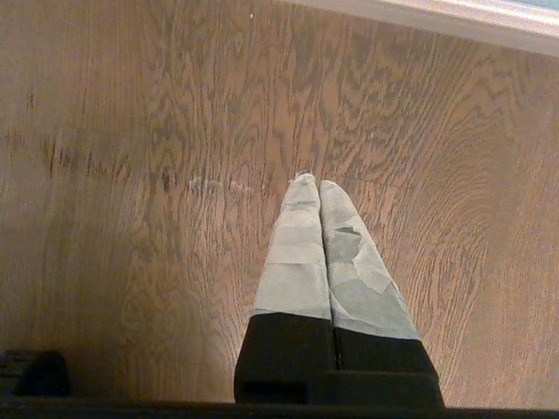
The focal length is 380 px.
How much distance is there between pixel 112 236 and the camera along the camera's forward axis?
1.843 feet

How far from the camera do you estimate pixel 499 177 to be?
0.563 m

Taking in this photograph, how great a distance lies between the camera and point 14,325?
0.576 metres

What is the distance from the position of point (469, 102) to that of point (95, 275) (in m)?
0.616

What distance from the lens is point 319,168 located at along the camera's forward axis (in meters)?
0.551

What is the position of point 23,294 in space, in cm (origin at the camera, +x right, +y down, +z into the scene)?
(-39.4, 13.2, 57.0)

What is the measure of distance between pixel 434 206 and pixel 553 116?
0.222 meters

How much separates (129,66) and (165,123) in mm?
93

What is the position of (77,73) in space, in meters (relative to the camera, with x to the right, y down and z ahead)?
(-0.289, -0.195, 0.531)

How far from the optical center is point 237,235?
1.850 ft

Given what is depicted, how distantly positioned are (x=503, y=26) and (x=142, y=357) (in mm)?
705

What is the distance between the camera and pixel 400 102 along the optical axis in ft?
1.773

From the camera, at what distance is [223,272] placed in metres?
0.571

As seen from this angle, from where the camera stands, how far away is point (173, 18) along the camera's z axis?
0.523m

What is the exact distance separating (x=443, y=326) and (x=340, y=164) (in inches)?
12.30

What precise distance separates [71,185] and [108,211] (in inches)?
2.55

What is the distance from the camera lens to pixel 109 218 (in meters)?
0.558

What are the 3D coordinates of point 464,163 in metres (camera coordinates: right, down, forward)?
(0.278, -0.069, 0.557)
